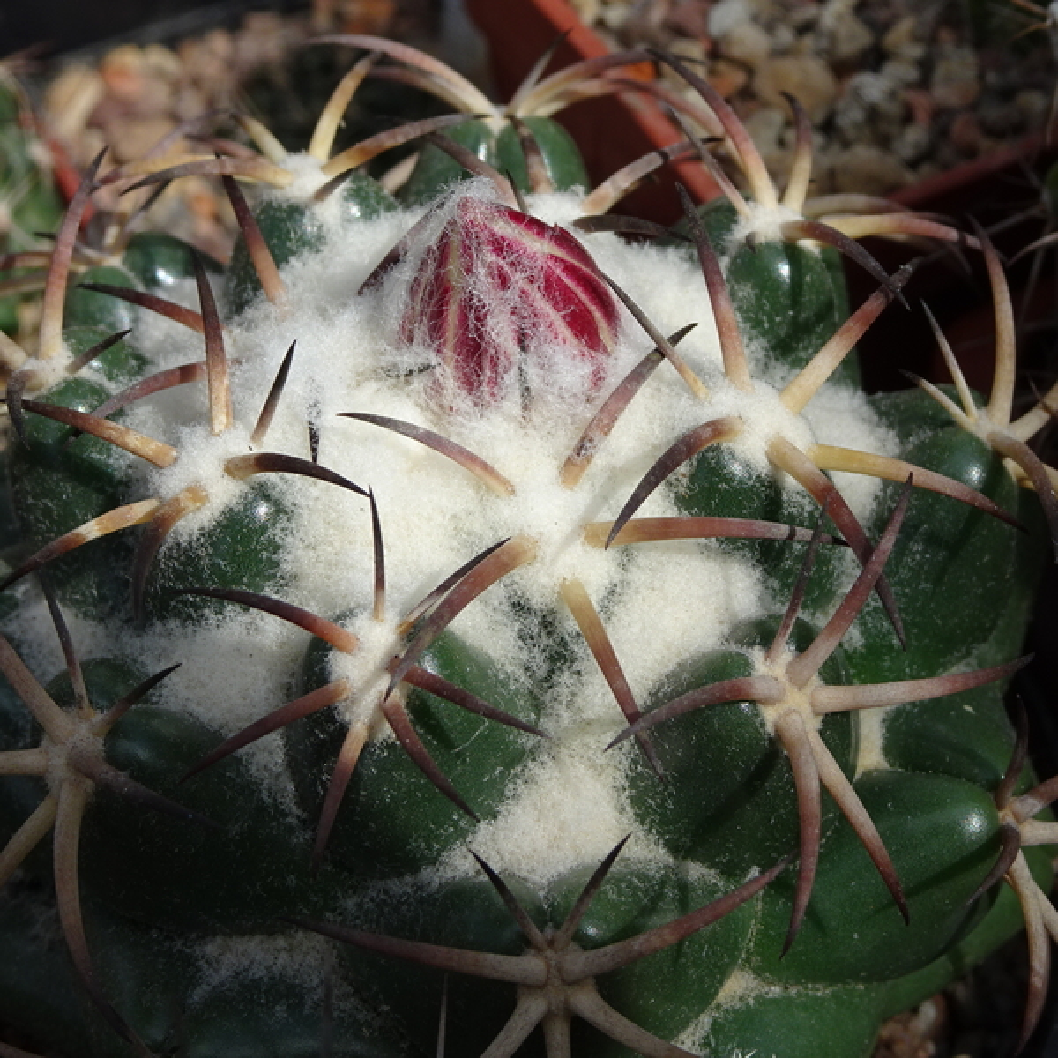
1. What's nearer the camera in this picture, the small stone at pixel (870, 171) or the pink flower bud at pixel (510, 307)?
The pink flower bud
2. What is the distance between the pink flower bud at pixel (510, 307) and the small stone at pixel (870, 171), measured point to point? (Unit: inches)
3.6 inches
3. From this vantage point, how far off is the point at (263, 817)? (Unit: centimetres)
11.9 centimetres
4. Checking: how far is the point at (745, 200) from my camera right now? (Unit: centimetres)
13.8 centimetres
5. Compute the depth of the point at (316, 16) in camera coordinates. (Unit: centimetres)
25.9 centimetres
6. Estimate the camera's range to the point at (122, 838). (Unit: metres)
0.116 metres
